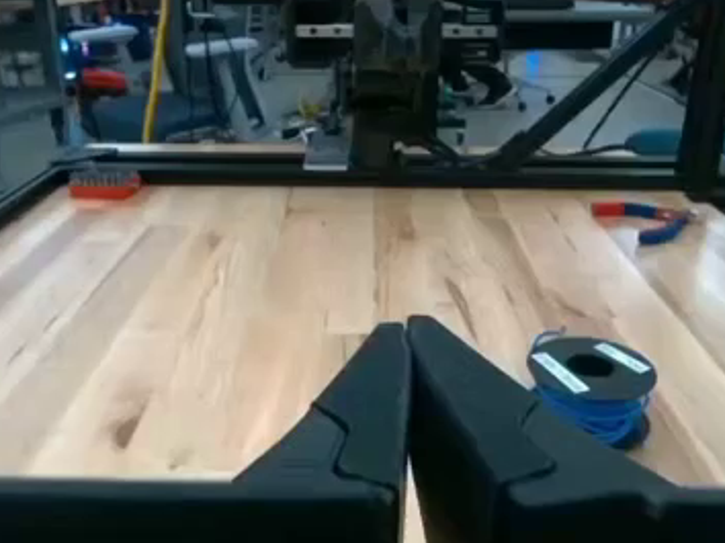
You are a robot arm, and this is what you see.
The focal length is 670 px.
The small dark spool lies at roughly 34.8 cm from the camera.
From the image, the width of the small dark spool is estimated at 6.6 cm.
